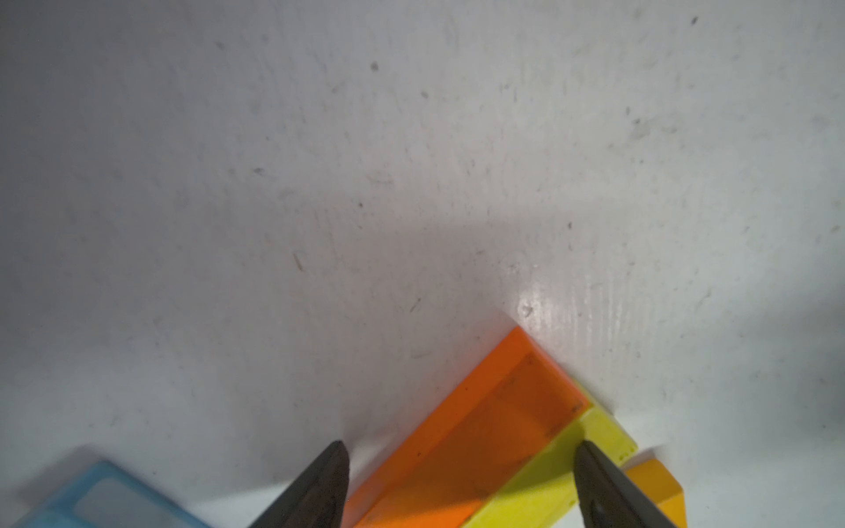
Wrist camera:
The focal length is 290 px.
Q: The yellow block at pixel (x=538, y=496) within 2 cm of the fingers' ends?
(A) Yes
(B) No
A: B
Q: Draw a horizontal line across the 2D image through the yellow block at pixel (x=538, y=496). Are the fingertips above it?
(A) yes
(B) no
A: A
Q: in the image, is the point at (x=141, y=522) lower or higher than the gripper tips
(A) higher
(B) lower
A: B
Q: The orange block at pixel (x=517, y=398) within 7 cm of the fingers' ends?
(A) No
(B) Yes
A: B
